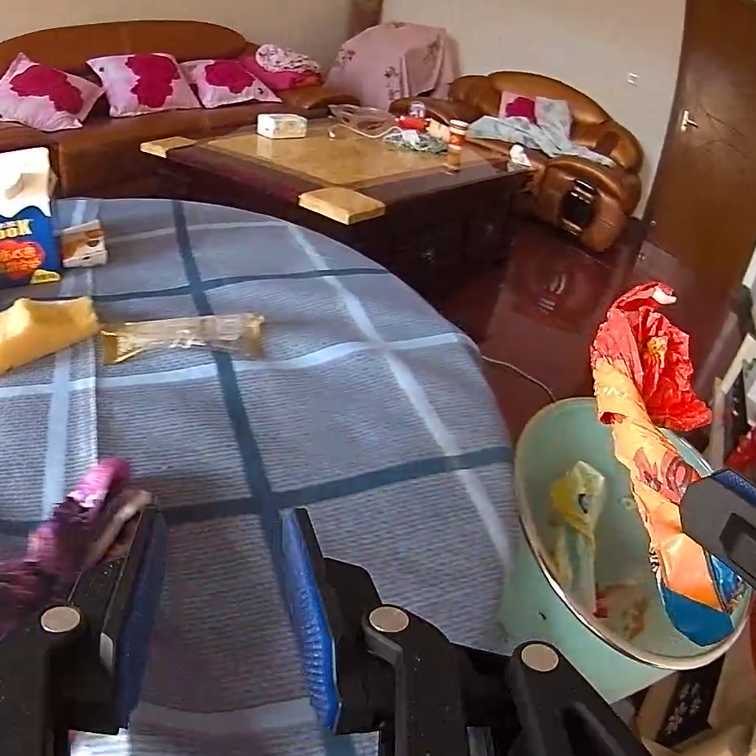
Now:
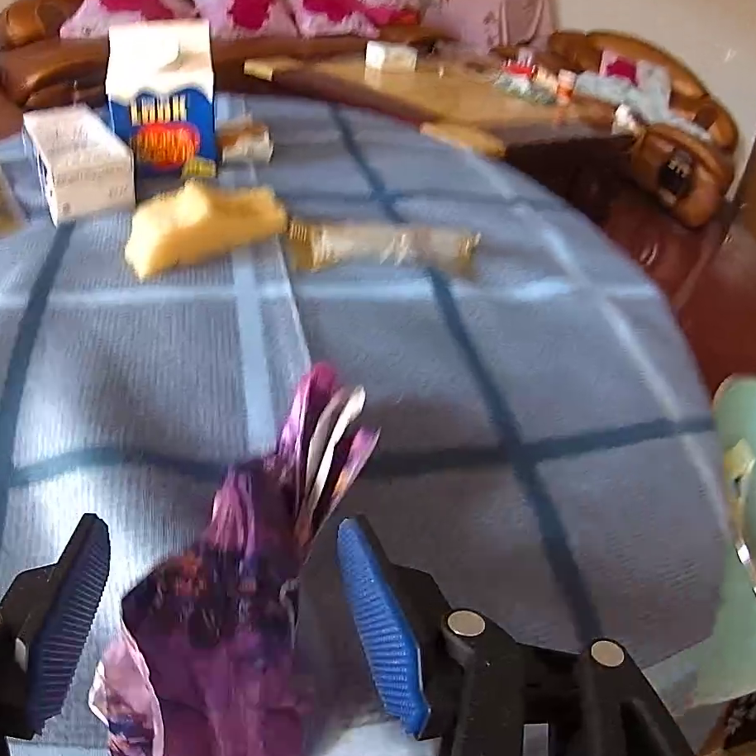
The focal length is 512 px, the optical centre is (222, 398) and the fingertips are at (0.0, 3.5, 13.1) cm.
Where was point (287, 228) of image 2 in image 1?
[98, 329]
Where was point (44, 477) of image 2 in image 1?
out of view
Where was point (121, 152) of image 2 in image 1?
out of view
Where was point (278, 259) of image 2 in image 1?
[90, 356]
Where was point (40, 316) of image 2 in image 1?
out of view
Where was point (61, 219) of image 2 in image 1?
out of view
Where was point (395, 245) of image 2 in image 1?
[182, 336]
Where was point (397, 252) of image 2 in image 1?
[184, 341]
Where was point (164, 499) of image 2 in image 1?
out of view
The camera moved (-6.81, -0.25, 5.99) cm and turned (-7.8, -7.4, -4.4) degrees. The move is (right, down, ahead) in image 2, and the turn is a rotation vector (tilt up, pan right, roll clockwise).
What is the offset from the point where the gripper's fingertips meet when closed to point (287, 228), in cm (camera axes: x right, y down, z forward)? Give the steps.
In image 1: (98, 329)
Lens distortion: small
With the camera's turn undone = (98, 329) rotated by (7.8, 7.4, 4.4) degrees = (172, 252)
Disparity in x = 172 - 287 = -115 px
Pixels from centre = 172 - 222 = -50 px
Depth = (focal length · move right - pixels from centre · move ahead) / disparity = (512 · (-6.81) - (-50) · 5.99) / (-115) = (-3486.72 - (-299.5)) / (-115) = -3187.22 / (-115) = 27.7 cm
Right of the camera ≈ 3.7 cm
Down from the camera ≈ -9.6 cm
From the fingertips = (right, down, depth) - fingertips = (3.7, -9.6, 27.7) - (0.0, 3.5, 13.1) = (3.7, -13.1, 14.6) cm
Would closing now pinch that exact spot? no
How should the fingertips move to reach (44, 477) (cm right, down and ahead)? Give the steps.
In image 1: out of view, so can't triangulate
Estimated depth ≈ 17.7 cm
Right of the camera ≈ -6.5 cm
Down from the camera ≈ 2.9 cm
From the fingertips = (right, down, depth) - fingertips = (-6.5, 2.9, 17.7) - (0.0, 3.5, 13.1) = (-6.5, -0.6, 4.6) cm
Would closing now pinch that exact spot? no
